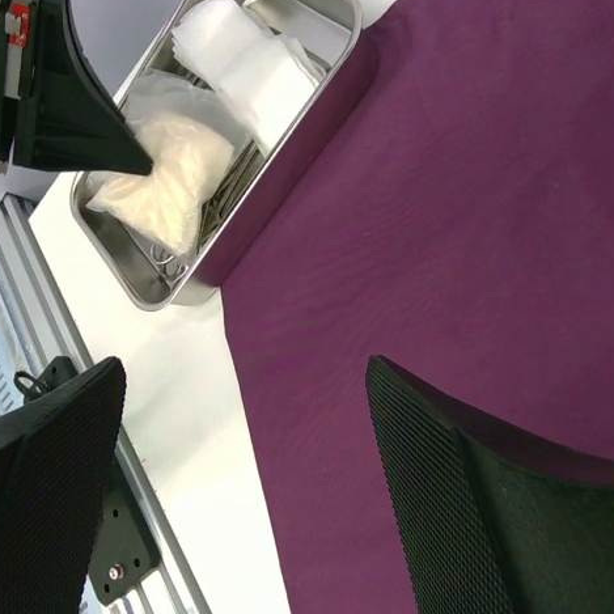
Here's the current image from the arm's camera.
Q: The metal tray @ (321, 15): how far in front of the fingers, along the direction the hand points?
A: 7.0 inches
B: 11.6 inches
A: B
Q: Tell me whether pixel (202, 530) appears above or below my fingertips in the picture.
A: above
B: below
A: B
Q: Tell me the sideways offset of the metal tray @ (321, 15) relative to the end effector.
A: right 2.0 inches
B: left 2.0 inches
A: A
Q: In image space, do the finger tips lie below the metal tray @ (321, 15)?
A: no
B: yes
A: B
